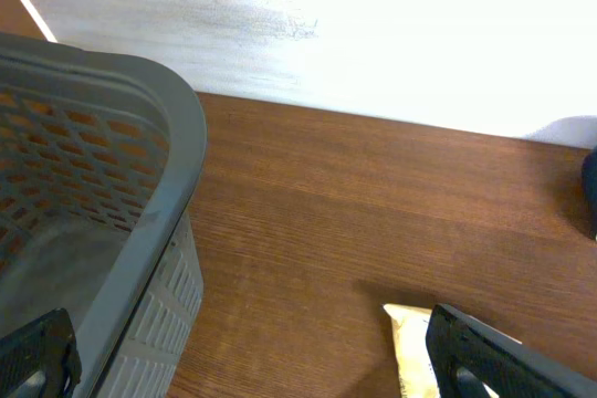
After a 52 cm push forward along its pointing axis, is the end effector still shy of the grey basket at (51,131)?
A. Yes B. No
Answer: B
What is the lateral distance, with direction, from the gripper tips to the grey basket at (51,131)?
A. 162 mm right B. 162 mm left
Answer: B
